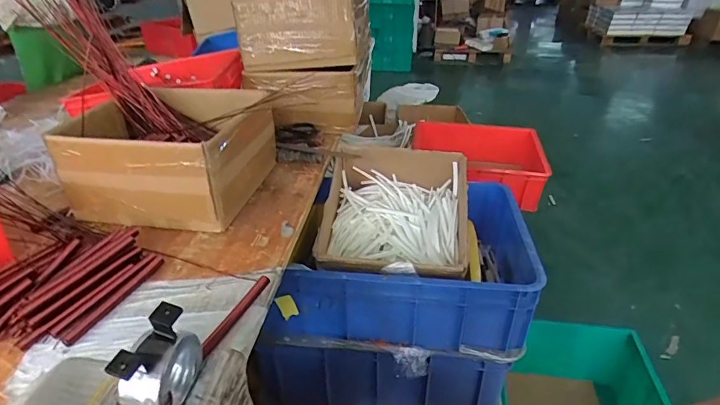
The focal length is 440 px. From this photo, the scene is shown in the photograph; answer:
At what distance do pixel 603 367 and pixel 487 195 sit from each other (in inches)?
30.53

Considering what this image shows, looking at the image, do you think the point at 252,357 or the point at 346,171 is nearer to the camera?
the point at 252,357

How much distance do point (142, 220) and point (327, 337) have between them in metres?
0.45

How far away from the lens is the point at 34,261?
27.87 inches

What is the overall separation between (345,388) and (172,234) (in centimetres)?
55.3

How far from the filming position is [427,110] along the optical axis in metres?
2.39

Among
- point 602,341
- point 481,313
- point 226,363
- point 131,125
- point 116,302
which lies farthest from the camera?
point 602,341

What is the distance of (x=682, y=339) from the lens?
1673 millimetres

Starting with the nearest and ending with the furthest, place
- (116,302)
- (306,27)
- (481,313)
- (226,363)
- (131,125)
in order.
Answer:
(226,363) → (116,302) → (481,313) → (131,125) → (306,27)

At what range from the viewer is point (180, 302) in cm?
66.1

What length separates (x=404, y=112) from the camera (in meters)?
2.33

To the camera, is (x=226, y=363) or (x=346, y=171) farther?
(x=346, y=171)

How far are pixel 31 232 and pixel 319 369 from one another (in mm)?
647

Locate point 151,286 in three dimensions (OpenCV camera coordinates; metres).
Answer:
(-0.330, 0.133, 0.689)

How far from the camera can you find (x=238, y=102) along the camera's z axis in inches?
38.75

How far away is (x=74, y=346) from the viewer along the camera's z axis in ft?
1.93

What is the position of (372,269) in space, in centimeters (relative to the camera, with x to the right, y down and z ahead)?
(2.5, 13.2, 86.7)

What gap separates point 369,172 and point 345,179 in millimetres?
81

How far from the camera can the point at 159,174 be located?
75.5cm

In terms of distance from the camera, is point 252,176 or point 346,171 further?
point 346,171

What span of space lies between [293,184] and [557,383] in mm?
1217

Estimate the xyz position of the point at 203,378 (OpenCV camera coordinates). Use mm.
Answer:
(-139, 156, 387)

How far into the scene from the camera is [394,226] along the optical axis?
1.05m
